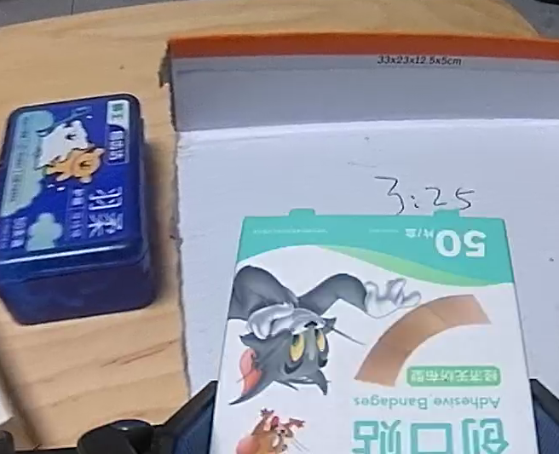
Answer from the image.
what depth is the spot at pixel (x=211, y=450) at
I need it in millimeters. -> Close to 109 mm.
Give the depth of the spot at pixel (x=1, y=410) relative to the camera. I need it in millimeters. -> The spot at pixel (x=1, y=410) sits about 162 mm away.
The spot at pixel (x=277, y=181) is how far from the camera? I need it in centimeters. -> Maybe 25.3 cm.
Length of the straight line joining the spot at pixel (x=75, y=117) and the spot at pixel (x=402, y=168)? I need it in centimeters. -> Around 13.5 cm.
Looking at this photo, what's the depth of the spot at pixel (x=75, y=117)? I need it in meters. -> I'd estimate 0.234 m.
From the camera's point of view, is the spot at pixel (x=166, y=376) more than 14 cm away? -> Yes
